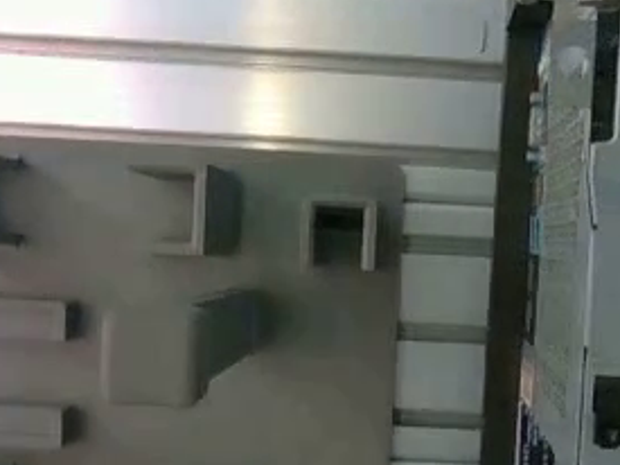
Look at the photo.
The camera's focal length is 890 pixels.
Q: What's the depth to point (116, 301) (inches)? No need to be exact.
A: Roughly 16 in from the viewpoint.
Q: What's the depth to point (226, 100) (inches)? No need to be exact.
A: Roughly 16 in from the viewpoint.
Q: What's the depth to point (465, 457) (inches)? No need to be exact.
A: Roughly 16 in from the viewpoint.
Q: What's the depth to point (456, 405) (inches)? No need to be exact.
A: Roughly 16 in from the viewpoint.
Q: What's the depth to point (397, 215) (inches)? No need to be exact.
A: Roughly 16 in from the viewpoint.
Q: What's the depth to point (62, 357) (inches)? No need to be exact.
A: Roughly 16 in from the viewpoint.
